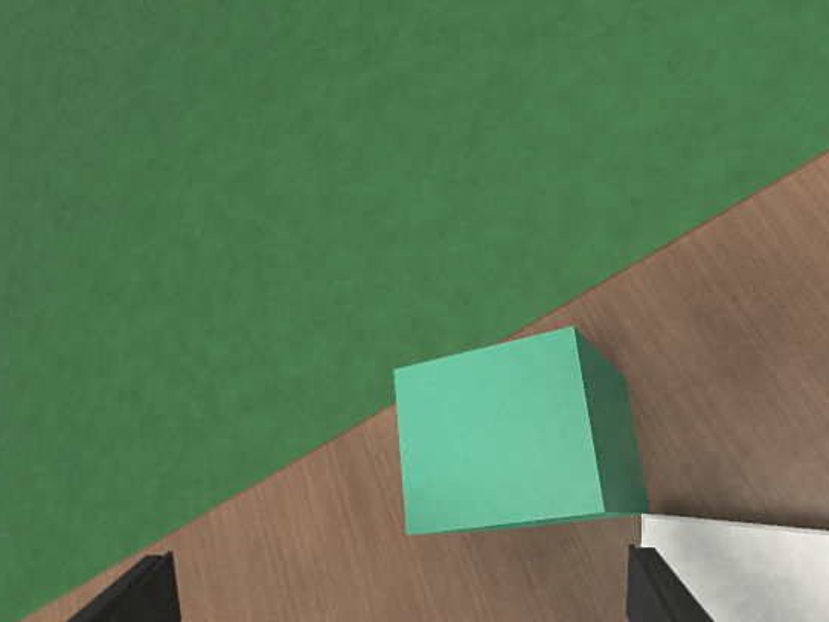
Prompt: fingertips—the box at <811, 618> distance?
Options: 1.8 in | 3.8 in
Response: 3.8 in

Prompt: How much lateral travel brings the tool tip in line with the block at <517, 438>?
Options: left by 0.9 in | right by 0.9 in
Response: right by 0.9 in

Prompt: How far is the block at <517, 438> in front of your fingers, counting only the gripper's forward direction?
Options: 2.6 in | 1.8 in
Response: 1.8 in

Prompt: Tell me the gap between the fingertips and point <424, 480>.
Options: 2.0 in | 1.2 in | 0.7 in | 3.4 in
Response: 2.0 in

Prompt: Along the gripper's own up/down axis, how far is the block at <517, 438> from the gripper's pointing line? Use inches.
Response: Up by 0.3 in.

